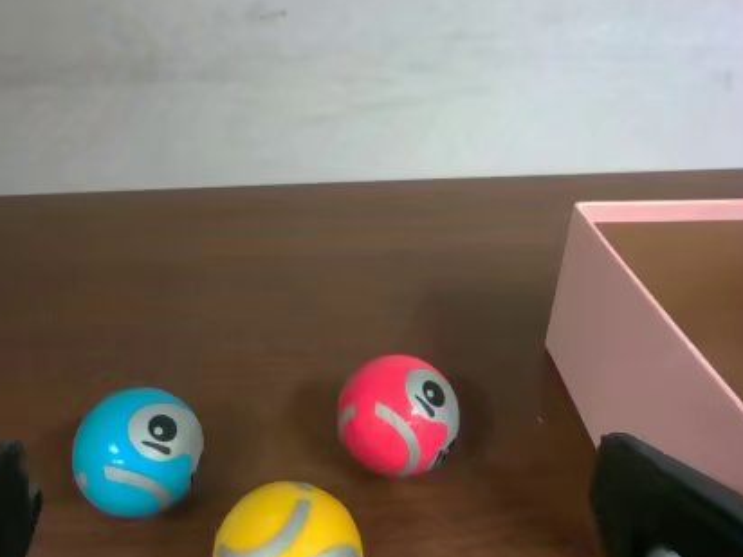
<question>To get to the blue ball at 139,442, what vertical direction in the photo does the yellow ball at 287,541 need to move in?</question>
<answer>Up.</answer>
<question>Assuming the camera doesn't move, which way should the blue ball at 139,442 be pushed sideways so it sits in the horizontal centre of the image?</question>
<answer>Right.</answer>
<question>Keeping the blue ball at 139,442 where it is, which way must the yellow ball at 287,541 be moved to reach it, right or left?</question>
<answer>Left.</answer>
